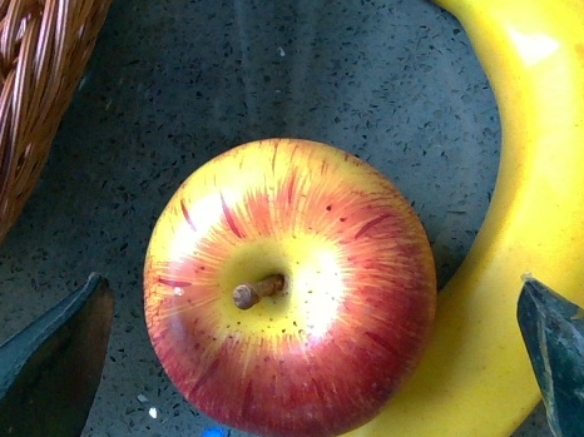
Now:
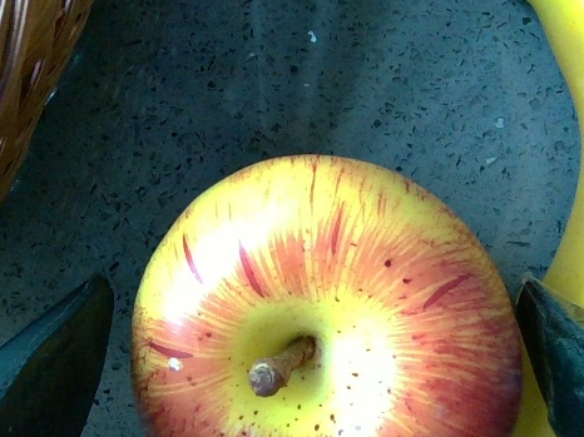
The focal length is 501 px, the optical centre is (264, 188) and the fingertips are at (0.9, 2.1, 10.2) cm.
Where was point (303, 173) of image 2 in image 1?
[268, 149]
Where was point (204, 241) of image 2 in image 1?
[197, 202]
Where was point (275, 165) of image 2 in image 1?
[247, 147]
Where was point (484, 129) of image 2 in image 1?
[425, 121]
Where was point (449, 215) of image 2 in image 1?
[377, 176]
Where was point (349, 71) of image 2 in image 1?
[312, 79]
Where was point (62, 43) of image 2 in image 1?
[76, 64]
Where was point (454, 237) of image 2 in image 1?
[379, 190]
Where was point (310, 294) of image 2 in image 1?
[274, 233]
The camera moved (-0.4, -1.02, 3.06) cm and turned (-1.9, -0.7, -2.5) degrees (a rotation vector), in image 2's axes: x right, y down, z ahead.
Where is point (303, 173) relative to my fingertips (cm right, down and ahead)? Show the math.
Match in image 1: (268, 149)
Lens distortion: small
Corrected for the turn = (268, 149) rotated by (1.9, 0.7, 2.5) degrees = (276, 133)
Shift in y = 133 - 173 = -40 px
Pixels from centre = 133 - 188 = -55 px
Depth = (focal length * move down - pixels from centre * move ahead) / shift = (501 * (-1.02) - (-55) * 3.06) / (-40) = (-511.02 - (-168.3)) / (-40) = -342.72 / (-40) = 8.6 cm
Right of the camera = (x - centre x) * depth / focal length = (303 - 264) * 8.6 / 501 = 0.7 cm
Down from the camera = (y - centre y) * depth / focal length = (173 - 188) * 8.6 / 501 = -0.3 cm
Offset = (right, down, depth) - fingertips = (0.7, -0.3, 8.6) - (0.9, 2.1, 10.2) = (-0.2, -2.4, -1.6) cm
Between the fingers? no
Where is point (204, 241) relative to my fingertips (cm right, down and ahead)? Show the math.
Match in image 1: (197, 202)
Lens distortion: small
Corrected for the turn = (197, 202) rotated by (1.9, 0.7, 2.5) degrees = (203, 183)
Shift in y = 183 - 241 = -58 px
Pixels from centre = 183 - 188 = -5 px
Depth = (focal length * move down - pixels from centre * move ahead) / shift = (501 * (-1.02) - (-5) * 3.06) / (-58) = (-511.02 - (-15.3)) / (-58) = -495.72 / (-58) = 8.5 cm
Right of the camera = (x - centre x) * depth / focal length = (204 - 264) * 8.5 / 501 = -1.0 cm
Down from the camera = (y - centre y) * depth / focal length = (241 - 188) * 8.5 / 501 = 0.9 cm
Offset = (right, down, depth) - fingertips = (-1.0, 0.9, 8.5) - (0.9, 2.1, 10.2) = (-1.9, -1.2, -1.7) cm
Between the fingers? no
